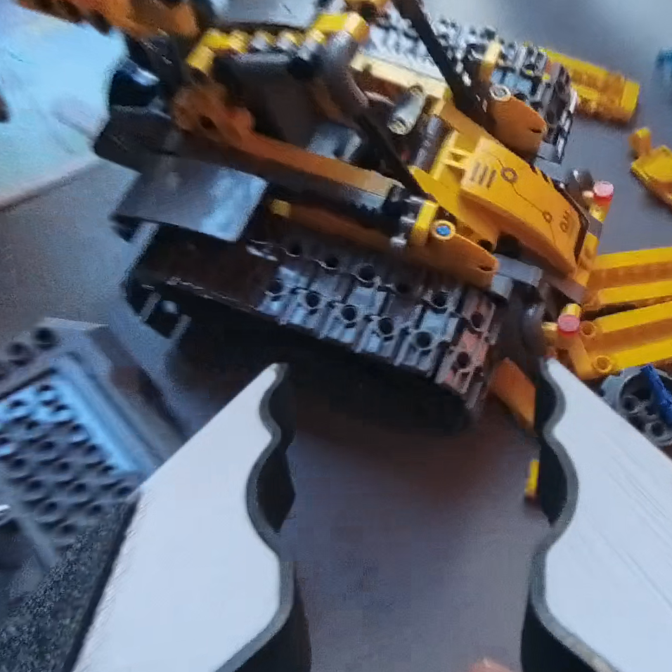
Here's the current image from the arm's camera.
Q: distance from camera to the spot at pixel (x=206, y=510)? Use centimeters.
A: Depth: 8.9cm.
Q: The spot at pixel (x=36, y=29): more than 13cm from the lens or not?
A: yes
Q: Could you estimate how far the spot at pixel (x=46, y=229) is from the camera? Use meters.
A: Roughly 0.259m.
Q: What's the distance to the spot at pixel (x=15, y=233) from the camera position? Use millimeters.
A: Depth: 258mm.
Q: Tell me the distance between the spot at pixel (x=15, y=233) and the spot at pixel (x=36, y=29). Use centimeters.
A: Roughly 11.4cm in a straight line.
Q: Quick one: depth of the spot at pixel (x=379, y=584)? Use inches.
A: I'd estimate 7.2in.
